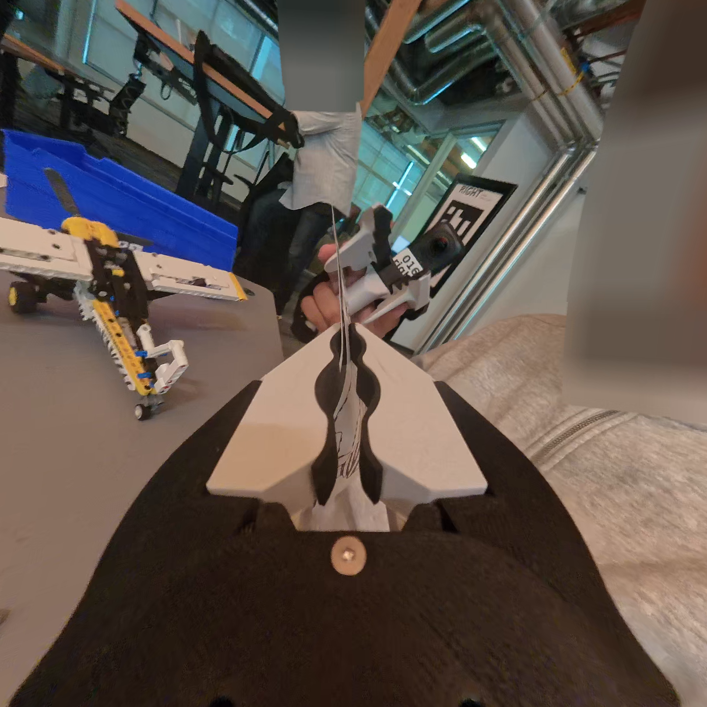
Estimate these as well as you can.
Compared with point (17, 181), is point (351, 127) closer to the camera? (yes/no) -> No
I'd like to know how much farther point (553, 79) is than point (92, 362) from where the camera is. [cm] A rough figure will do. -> My estimate is 177 cm.
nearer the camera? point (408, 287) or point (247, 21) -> Going with point (408, 287).
